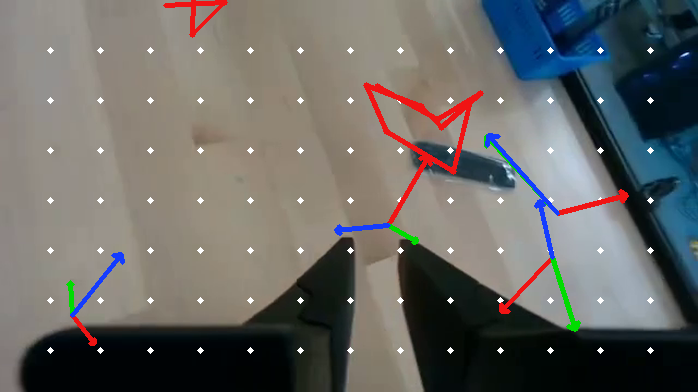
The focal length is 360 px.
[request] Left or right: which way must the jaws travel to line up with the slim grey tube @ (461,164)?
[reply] I'd say right.
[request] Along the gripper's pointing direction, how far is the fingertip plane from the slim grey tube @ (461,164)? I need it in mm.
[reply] Around 235 mm to go.
